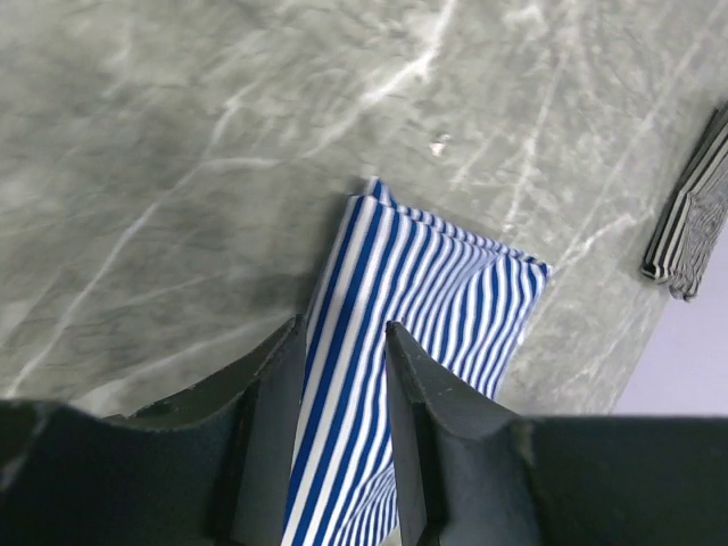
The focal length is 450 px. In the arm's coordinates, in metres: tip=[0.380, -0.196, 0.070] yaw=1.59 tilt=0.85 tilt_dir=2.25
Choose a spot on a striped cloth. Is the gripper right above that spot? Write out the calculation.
Striped cloth: pixel (463, 290)
Going straight down, the gripper lands at: (261, 278)
Offset right in the picture ≈ 0.116 m
Offset up in the picture ≈ -0.033 m
Picture right, in the arm's axes = (cos(yaw), sin(yaw)) = (cos(1.59), sin(1.59)) = (-0.019, 1.000)
Picture up, in the arm's axes = (-sin(yaw), cos(yaw)) = (-1.000, -0.019)
Move = offset right × picture right + offset up × picture up = 0.116 × (-0.019, 1.000) + (-0.033) × (-1.000, -0.019) = (0.031, 0.117) m
New position = tip + move = (0.380, -0.196) + (0.031, 0.117) = (0.411, -0.079) m
Distance to move = √(0.031² + 0.117²) = 0.121 m
Lined up (within 0.02 m)? 0.121 ≥ 0.02, so no
